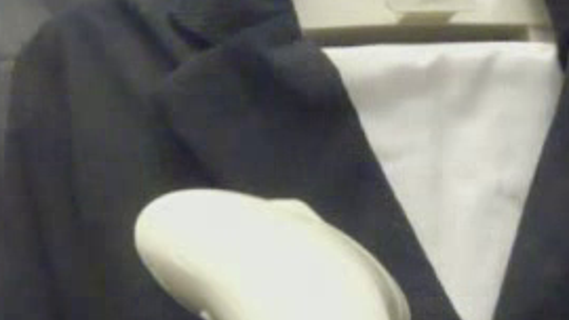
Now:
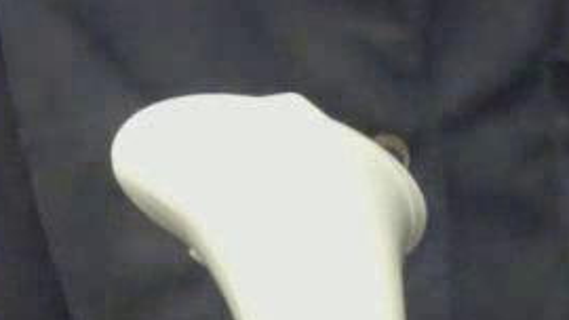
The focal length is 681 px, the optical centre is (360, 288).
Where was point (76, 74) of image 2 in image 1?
out of view
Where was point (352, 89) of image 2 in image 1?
out of view
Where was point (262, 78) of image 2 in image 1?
out of view
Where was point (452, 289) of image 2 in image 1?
out of view
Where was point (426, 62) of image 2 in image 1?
out of view
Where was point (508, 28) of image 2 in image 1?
out of view
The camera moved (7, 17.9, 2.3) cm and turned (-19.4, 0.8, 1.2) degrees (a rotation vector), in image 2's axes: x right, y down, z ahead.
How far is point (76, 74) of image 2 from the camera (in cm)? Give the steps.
Same point in image 1: out of view, so can't triangulate
Depth ~ 26.1 cm
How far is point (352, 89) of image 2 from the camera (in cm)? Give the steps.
Same point in image 1: out of view, so can't triangulate
Depth ~ 28.9 cm
